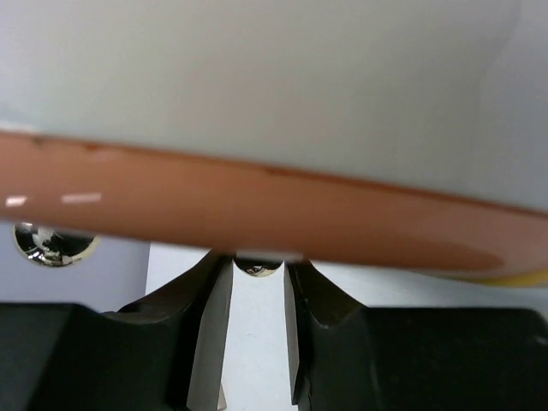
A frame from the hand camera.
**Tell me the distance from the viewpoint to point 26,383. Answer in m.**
Somewhere near 0.029 meters.

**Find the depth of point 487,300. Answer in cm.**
19.0 centimeters.

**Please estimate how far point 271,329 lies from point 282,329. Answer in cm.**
Roughly 1.9 centimeters.

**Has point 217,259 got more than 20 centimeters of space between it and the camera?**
No

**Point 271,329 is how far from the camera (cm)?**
It's about 34.9 centimeters away.

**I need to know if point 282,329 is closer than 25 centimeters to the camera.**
No

